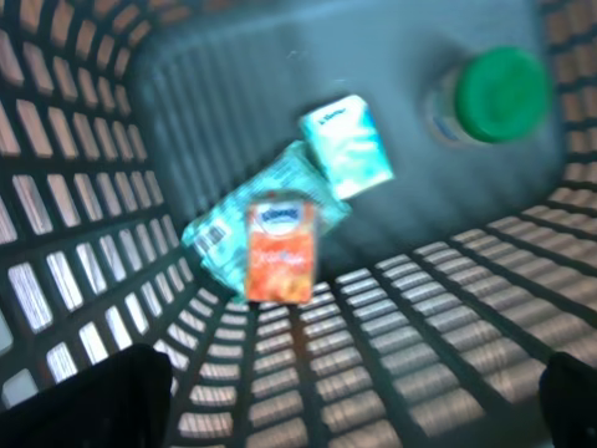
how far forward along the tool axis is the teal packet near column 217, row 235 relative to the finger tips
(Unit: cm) 21.5
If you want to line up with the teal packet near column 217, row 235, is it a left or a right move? left
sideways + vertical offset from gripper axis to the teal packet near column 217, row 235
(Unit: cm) 11.0 to the left; 7.7 down
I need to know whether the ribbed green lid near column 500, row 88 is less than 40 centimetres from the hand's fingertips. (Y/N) Y
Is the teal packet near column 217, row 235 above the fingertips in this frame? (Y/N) Y
